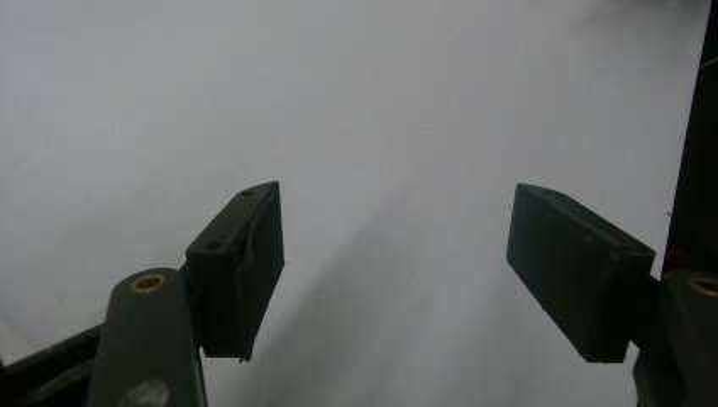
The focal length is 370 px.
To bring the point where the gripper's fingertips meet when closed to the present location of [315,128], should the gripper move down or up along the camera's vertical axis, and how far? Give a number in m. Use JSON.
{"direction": "up", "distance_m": 0.038}

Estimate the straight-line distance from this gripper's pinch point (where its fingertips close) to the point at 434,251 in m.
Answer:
0.05

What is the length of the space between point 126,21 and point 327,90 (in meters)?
0.12

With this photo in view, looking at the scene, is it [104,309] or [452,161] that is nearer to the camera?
[104,309]

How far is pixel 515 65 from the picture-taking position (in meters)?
0.22

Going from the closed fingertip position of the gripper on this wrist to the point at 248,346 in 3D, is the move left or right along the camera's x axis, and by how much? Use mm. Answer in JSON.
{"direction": "left", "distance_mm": 33}

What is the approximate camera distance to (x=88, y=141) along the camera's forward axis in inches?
6.34

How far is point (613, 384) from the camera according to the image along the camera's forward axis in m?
0.13

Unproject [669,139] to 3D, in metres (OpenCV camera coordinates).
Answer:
(0.173, -0.035, 0.203)

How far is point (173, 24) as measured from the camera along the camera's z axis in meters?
0.20

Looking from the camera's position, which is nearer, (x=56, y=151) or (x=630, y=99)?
(x=56, y=151)

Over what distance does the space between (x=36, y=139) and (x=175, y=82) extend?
6.3 cm

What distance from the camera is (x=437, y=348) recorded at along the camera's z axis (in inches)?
5.22

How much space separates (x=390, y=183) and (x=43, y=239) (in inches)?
5.45

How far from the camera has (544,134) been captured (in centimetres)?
19.3

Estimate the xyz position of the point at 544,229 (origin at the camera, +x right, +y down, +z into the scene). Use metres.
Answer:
(0.044, 0.006, 0.088)

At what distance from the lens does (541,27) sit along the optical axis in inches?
9.55

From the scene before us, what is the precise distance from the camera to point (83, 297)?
0.423 ft

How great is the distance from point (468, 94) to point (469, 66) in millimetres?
23

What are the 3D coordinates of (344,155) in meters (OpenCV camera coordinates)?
(-0.007, -0.023, 0.171)

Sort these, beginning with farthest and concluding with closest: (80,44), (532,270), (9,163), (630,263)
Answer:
1. (80,44)
2. (9,163)
3. (532,270)
4. (630,263)

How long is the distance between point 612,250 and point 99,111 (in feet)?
0.67

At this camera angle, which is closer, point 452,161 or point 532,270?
point 532,270

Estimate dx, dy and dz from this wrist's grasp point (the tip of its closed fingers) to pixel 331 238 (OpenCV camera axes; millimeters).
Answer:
(-21, 12, 38)

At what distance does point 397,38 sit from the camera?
0.719 feet

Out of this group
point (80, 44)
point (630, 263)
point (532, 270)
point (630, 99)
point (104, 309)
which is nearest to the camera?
point (630, 263)

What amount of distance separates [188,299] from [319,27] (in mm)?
192
